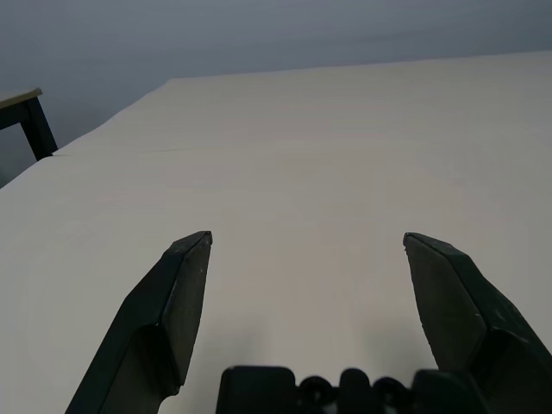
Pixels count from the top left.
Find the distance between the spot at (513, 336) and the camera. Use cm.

6.8 cm

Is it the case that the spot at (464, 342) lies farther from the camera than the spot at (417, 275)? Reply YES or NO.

NO

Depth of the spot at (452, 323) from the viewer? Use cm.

8.5 cm

